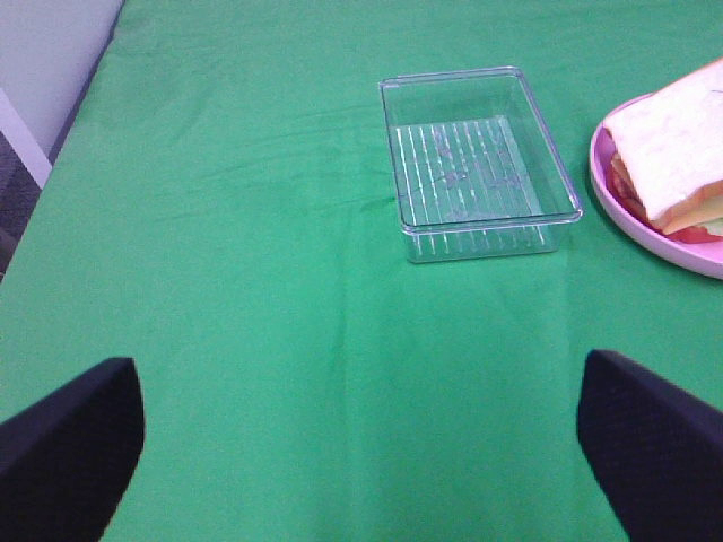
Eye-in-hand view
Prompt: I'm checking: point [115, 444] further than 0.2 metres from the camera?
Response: no

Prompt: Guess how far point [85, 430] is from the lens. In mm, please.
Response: I'd estimate 97 millimetres.

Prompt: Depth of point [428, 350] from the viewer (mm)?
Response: 396 millimetres from the camera.

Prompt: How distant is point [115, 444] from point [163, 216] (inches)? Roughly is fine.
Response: Best guess: 16 inches.

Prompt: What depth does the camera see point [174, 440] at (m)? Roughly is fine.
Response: Close to 0.36 metres.

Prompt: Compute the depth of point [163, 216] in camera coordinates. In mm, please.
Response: It's roughly 491 millimetres from the lens.

